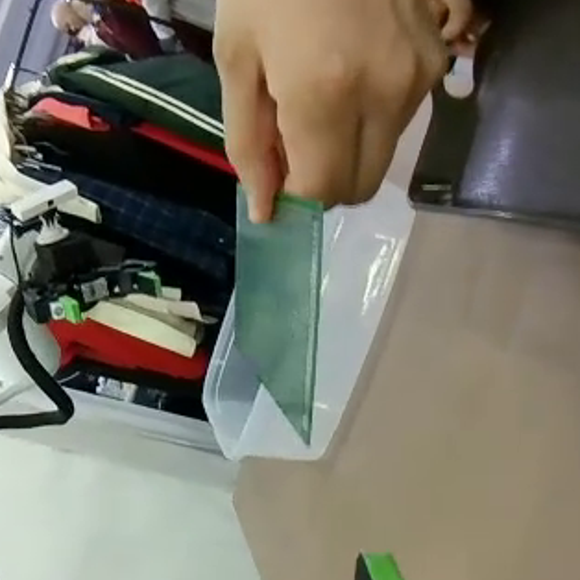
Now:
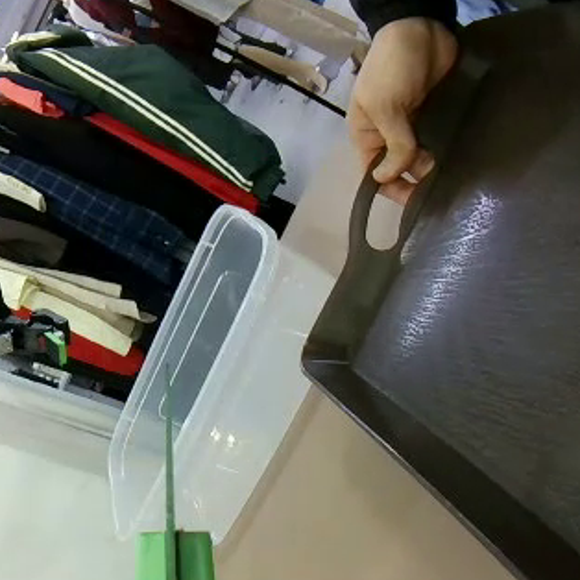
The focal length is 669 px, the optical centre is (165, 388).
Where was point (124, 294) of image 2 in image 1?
[185, 297]
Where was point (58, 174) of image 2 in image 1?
[111, 185]
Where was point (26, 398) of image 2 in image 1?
[97, 411]
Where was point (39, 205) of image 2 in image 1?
[95, 217]
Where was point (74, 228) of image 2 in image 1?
[131, 235]
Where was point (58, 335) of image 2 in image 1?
[150, 277]
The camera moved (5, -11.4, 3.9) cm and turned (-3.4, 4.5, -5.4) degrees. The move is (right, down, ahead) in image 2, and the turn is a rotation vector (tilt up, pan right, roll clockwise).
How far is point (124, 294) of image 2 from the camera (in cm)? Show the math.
Same point in image 1: (185, 297)
Lens distortion: small
With the camera's turn undone = (185, 297) rotated by (3.4, -4.5, 5.4) degrees = (143, 256)
Parallax in y = 256 - 294 = -38 px
Pixels from centre = 256 - 388 = -132 px
Depth = (focal length * move down - pixels from centre * move ahead) / parallax = (669 * (-11.4) - (-132) * 3.9) / (-38) = (-7626.6 - (-514.8)) / (-38) = -7111.8 / (-38) = 187.2 cm
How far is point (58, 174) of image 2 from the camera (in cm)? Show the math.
Same point in image 1: (111, 185)
Lens distortion: too large to triangulate
Depth by eye: about 160.8 cm
